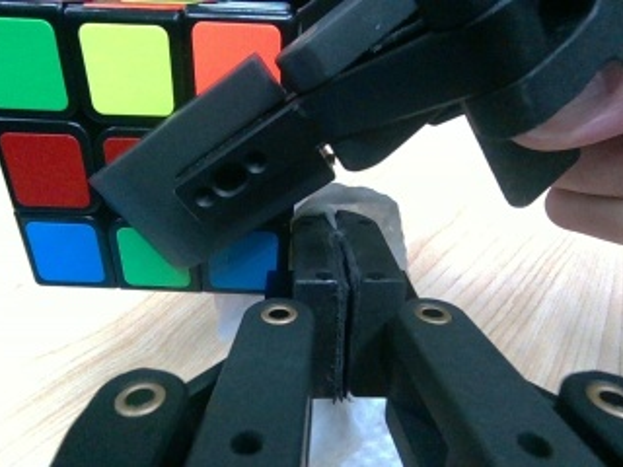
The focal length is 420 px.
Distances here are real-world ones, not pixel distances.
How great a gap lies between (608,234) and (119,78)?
100mm

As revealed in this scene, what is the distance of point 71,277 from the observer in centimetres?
7.5

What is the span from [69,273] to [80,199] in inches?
0.63

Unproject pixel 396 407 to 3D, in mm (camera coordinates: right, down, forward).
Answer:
(18, 37, 90)

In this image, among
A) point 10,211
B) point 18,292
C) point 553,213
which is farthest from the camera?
point 10,211

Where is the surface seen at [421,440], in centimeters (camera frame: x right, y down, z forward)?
(2.0, 3.9, 7.9)

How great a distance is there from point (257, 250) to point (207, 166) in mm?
23

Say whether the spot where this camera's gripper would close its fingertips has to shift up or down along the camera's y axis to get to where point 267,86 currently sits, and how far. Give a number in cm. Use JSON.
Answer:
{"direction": "up", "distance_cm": 2.6}

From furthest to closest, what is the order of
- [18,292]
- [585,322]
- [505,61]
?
[18,292] → [585,322] → [505,61]

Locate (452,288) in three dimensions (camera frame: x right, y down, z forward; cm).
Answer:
(7.6, 3.0, 23.3)

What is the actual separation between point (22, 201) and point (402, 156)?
29.9 cm

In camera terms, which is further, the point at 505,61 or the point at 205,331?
the point at 205,331

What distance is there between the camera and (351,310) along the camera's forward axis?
9.6cm

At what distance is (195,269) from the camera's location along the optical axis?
0.075 m

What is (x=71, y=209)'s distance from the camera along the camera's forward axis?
0.069m

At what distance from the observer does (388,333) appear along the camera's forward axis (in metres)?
0.094

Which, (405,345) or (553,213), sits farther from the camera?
(553,213)

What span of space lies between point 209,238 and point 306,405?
0.029 metres

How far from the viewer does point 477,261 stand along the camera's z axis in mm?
248

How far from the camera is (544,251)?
25.1 cm

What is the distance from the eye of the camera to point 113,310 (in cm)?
22.9

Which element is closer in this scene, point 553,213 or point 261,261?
point 261,261

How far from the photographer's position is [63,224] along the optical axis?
0.228 feet

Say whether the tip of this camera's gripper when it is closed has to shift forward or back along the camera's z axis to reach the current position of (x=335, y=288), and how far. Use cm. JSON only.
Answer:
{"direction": "back", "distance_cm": 2.0}

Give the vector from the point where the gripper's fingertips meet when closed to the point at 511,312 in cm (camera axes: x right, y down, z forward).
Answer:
(9.7, 3.3, 10.6)

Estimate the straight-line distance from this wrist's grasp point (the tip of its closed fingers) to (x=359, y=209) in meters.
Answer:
0.031

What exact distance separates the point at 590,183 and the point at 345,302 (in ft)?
0.185
